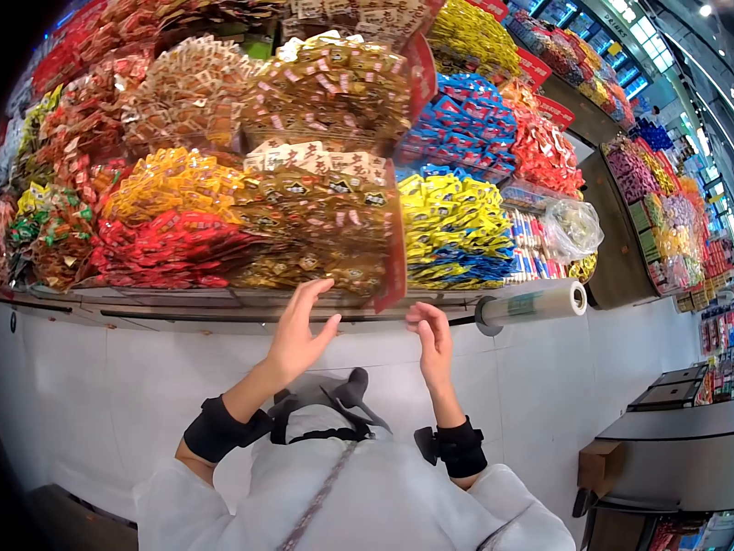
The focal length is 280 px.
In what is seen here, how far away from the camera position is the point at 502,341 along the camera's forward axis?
4.902 feet

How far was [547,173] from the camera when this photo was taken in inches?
22.14

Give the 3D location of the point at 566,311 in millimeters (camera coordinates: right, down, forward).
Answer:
(332, 60, 386)

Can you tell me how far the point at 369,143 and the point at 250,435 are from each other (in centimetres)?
53.9

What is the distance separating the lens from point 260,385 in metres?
0.31

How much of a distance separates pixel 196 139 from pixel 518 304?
28.83 inches

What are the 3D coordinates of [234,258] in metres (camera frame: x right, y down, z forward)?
(-0.220, -0.028, 0.431)

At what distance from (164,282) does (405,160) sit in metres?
0.52

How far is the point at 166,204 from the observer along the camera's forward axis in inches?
14.21

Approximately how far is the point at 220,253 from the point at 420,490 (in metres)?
0.44

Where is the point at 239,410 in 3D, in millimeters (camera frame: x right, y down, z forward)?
(-162, 163, 296)

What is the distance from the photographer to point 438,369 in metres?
0.36

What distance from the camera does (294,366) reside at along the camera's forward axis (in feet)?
1.05

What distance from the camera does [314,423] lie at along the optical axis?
18.10 inches

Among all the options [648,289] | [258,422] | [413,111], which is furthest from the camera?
[648,289]

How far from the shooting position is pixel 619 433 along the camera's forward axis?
137.5 centimetres

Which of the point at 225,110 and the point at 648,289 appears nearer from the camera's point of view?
the point at 225,110

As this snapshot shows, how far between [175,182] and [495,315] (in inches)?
26.37

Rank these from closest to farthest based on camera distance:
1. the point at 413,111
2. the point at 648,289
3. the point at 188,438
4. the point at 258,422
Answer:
the point at 188,438 < the point at 258,422 < the point at 413,111 < the point at 648,289

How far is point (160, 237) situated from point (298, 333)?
28.6cm

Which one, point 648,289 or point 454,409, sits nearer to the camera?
point 454,409

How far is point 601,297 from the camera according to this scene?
1766mm
